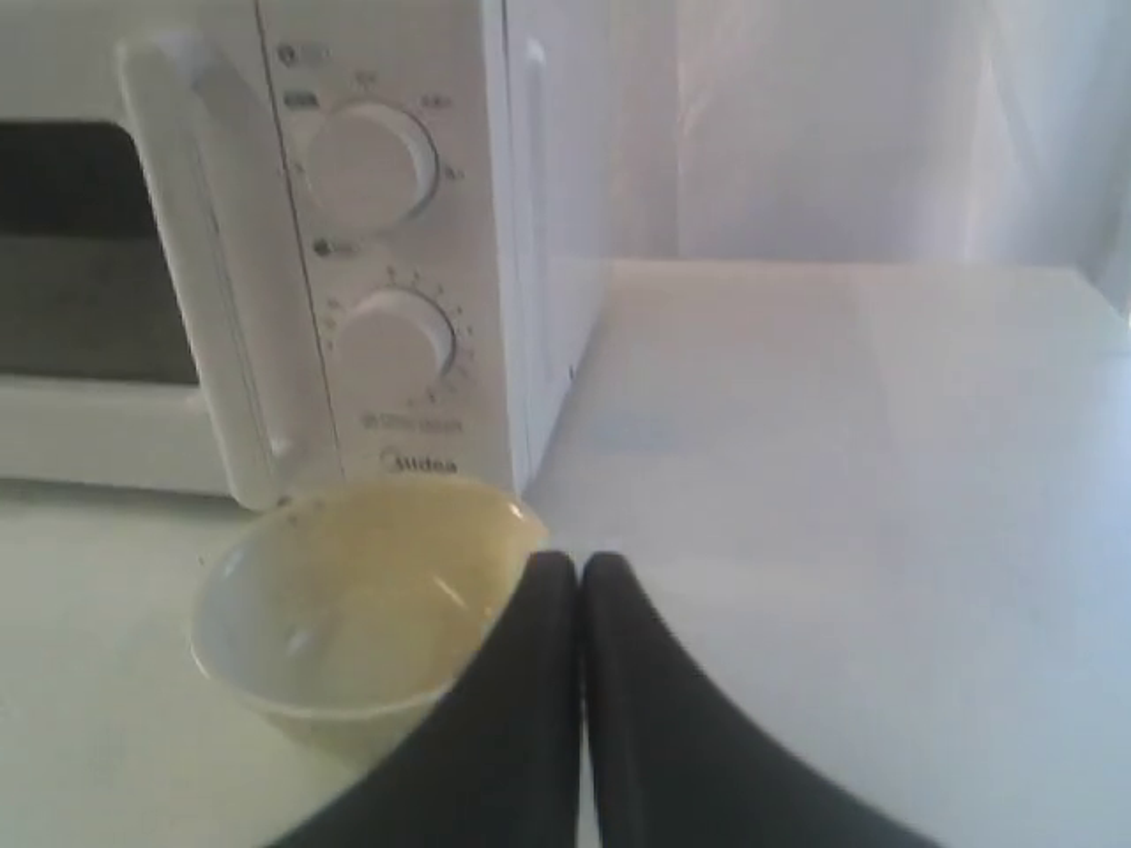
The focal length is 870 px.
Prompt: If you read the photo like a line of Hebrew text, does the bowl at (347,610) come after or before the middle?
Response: after

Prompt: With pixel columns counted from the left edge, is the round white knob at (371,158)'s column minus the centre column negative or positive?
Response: negative

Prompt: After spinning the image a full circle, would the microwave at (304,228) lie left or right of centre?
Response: left

